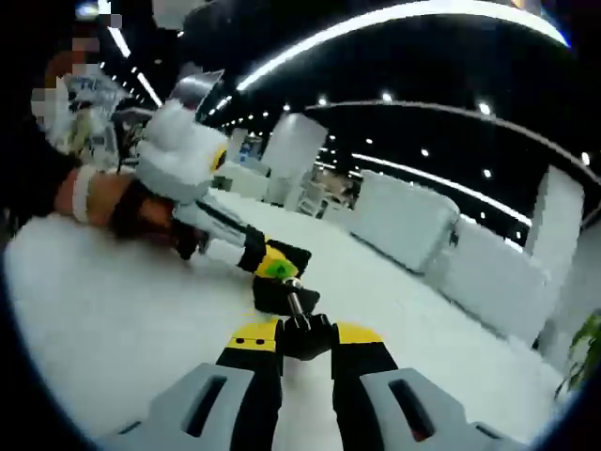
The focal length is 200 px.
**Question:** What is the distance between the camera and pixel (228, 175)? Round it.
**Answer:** 186 centimeters

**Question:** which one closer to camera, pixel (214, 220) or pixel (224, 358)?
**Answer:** pixel (224, 358)

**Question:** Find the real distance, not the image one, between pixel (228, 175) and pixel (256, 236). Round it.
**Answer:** 192 centimeters

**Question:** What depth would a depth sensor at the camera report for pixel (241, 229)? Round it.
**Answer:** 18 centimeters

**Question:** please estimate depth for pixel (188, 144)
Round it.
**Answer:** 12 centimeters

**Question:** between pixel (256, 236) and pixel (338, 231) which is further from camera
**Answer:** pixel (338, 231)

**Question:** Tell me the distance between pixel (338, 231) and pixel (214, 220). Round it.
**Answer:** 63 centimeters

